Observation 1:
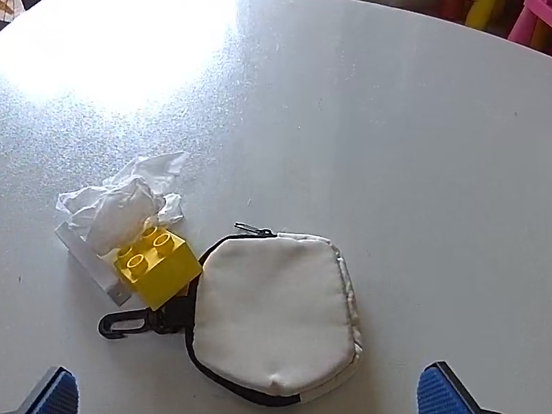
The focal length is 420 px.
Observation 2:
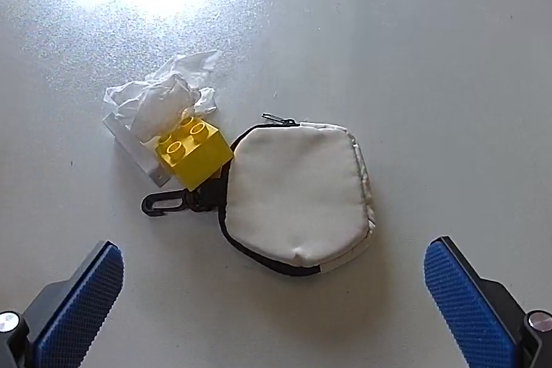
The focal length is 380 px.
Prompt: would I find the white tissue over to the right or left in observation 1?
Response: left

